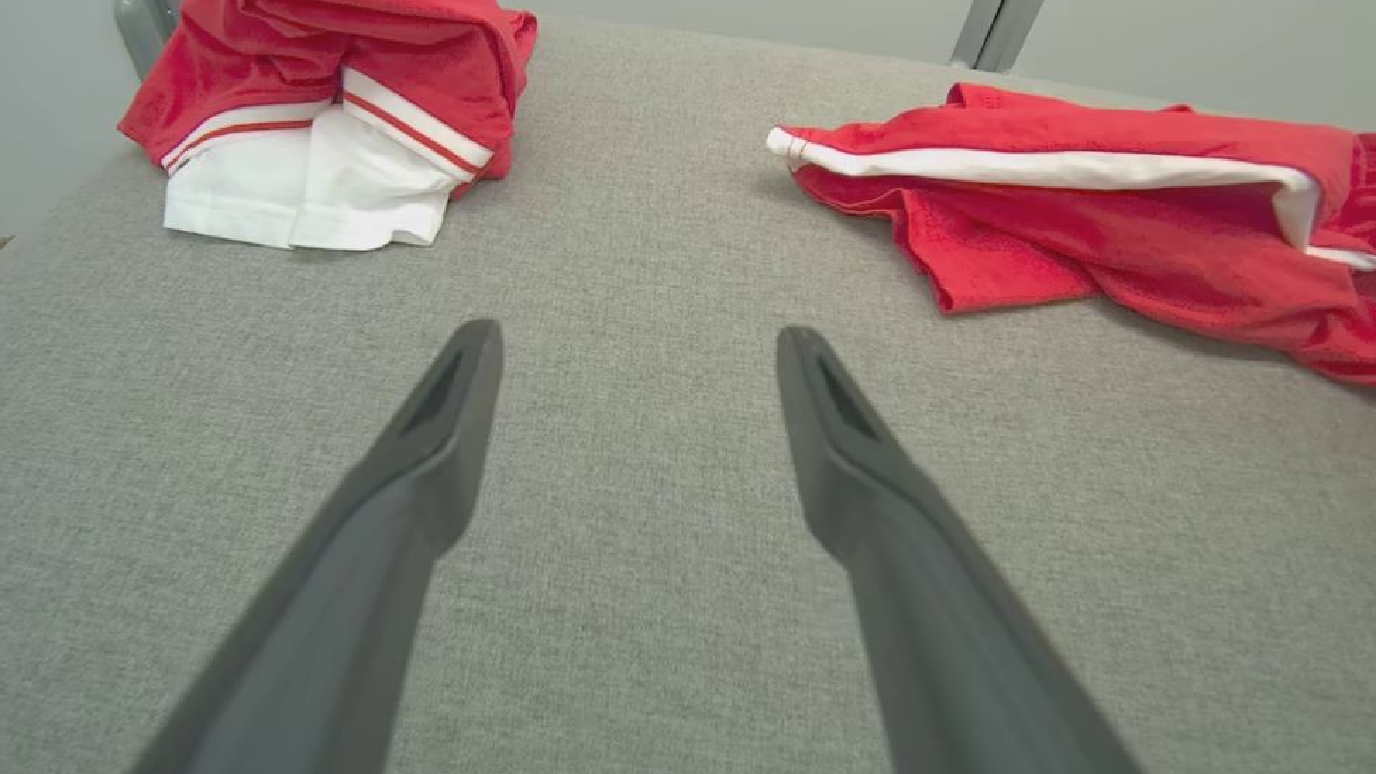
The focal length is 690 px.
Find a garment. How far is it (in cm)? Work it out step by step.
Pixel: (1211, 217)
Edge pixels: (1138, 311), (1174, 107)
Span in pixels = √((1174 - 1138)² + (311 - 107)²) = 207 px
Physical span ≈ 8.2 cm
Distance = focal length · physical span / span in pixels = 690 · 8.2 / 207 = 27.3 cm
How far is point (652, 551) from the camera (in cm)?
20.8
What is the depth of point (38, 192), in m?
0.663
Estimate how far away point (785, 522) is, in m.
0.216
